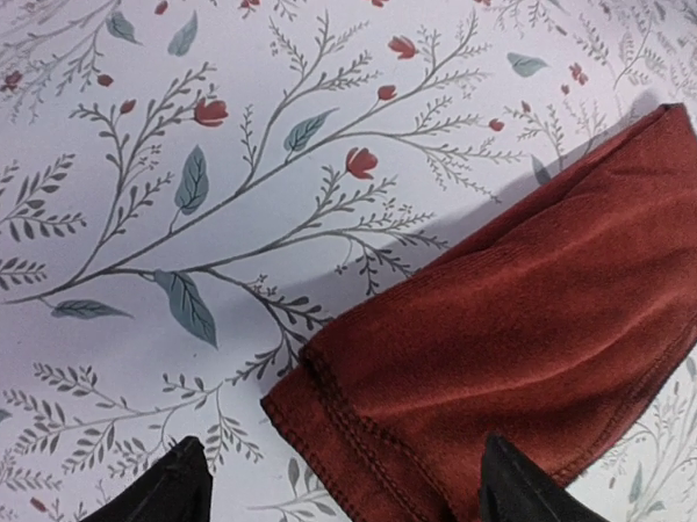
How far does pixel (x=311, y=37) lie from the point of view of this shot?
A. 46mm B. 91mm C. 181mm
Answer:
C.
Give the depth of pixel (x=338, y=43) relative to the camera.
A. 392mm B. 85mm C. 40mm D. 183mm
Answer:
D.
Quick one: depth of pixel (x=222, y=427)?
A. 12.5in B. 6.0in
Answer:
B.
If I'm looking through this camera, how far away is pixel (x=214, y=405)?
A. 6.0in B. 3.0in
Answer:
A.
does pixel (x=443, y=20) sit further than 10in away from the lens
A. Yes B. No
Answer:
B.
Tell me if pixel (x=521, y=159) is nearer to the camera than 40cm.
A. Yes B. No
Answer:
A.
